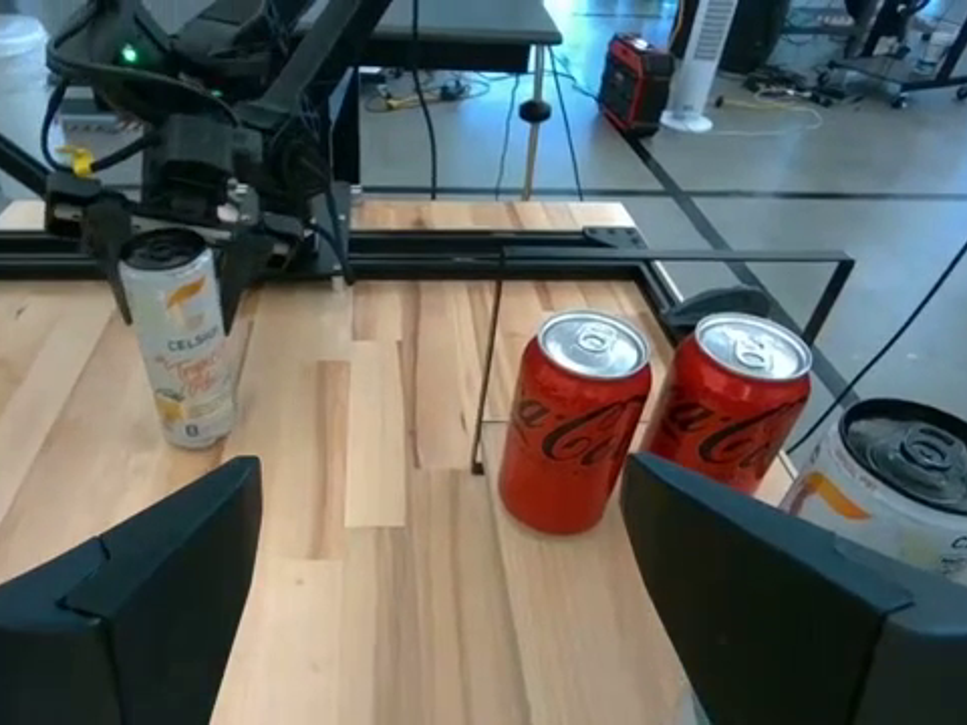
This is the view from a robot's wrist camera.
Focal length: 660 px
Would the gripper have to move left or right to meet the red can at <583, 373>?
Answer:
right
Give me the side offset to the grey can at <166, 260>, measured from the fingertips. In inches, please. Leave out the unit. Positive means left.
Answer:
5.9
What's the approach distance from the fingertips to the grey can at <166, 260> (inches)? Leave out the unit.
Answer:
12.2
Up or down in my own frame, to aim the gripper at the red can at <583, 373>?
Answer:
down
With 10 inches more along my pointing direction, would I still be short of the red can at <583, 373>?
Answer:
No.
